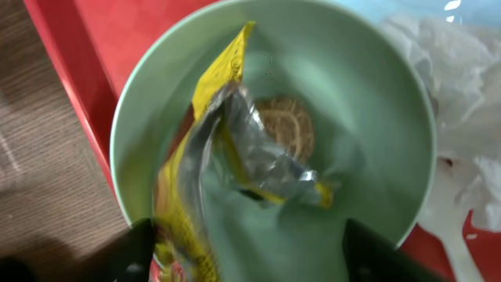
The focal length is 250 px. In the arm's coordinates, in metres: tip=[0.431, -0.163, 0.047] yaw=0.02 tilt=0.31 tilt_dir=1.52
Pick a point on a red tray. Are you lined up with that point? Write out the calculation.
Red tray: pixel (98, 32)
Where the gripper would land: (248, 212)
Error right in the picture ~ -0.077 m
Error up in the picture ~ 0.084 m
Picture right, in the arm's axes = (cos(yaw), sin(yaw)) = (cos(0.02), sin(0.02)) = (1.000, 0.020)
Picture up, in the arm's axes = (-sin(yaw), cos(yaw)) = (-0.020, 1.000)
Move = error right * picture right + error up * picture up = -0.077 * (1.000, 0.020) + 0.084 * (-0.020, 1.000) = (-0.079, 0.082) m
New position = tip + move = (0.431, -0.163) + (-0.079, 0.082) = (0.352, -0.081) m
Distance to move = sqrt((-0.079)**2 + 0.082**2) = 0.114 m
Lined up (within 0.02 m)? 0.114 >= 0.02, so no
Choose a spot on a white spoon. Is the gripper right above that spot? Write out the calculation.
White spoon: pixel (442, 215)
Where the gripper would land: (248, 212)
Error right in the picture ~ 0.118 m
Error up in the picture ~ -0.018 m
Picture right, in the arm's axes = (cos(yaw), sin(yaw)) = (cos(0.02), sin(0.02)) = (1.000, 0.020)
Picture up, in the arm's axes = (-sin(yaw), cos(yaw)) = (-0.020, 1.000)
Move = error right * picture right + error up * picture up = 0.118 * (1.000, 0.020) + (-0.018) * (-0.020, 1.000) = (0.118, -0.016) m
New position = tip + move = (0.431, -0.163) + (0.118, -0.016) = (0.549, -0.179) m
Distance to move = sqrt(0.118**2 + (-0.016)**2) = 0.119 m
Lined up (within 0.02 m)? 0.119 >= 0.02, so no
